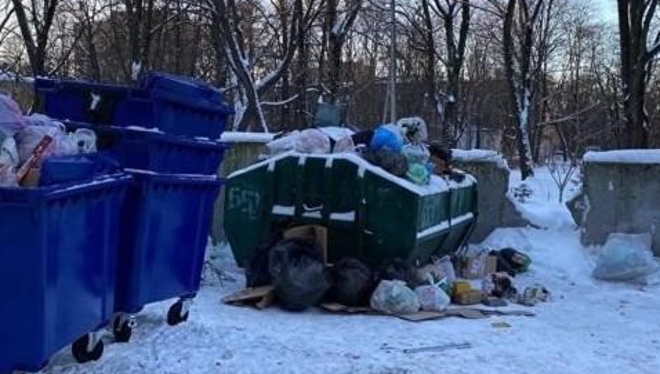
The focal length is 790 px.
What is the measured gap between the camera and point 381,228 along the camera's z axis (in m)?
7.52

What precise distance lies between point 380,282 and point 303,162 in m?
1.55

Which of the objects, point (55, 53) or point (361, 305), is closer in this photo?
point (361, 305)

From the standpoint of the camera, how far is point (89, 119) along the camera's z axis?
5505 millimetres

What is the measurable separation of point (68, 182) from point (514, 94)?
874 inches

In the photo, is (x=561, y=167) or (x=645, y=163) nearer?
(x=645, y=163)

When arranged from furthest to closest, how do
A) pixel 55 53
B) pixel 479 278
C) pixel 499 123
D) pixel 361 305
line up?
pixel 499 123, pixel 55 53, pixel 479 278, pixel 361 305

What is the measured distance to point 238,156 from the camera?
10.4m

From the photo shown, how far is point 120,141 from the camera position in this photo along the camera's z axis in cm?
532

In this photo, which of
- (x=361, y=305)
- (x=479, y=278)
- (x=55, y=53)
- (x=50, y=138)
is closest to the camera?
(x=50, y=138)

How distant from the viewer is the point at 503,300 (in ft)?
25.0

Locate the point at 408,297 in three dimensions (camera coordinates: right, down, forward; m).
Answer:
(0.66, 0.94, 6.82)

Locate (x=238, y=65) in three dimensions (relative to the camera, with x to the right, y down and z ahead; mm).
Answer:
(-1901, -2516, 16240)

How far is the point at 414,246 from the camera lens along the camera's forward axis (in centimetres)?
750

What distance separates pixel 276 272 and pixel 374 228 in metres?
1.19

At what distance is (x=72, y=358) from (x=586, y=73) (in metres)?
49.8

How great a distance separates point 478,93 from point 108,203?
1790 inches

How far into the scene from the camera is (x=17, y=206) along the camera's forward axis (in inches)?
142

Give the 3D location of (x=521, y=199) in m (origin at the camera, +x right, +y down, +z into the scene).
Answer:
(3.07, 0.20, 13.07)

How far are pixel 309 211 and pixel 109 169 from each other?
3486 mm

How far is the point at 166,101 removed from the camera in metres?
5.67

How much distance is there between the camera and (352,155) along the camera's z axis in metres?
7.78

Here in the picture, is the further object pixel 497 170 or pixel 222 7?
pixel 222 7
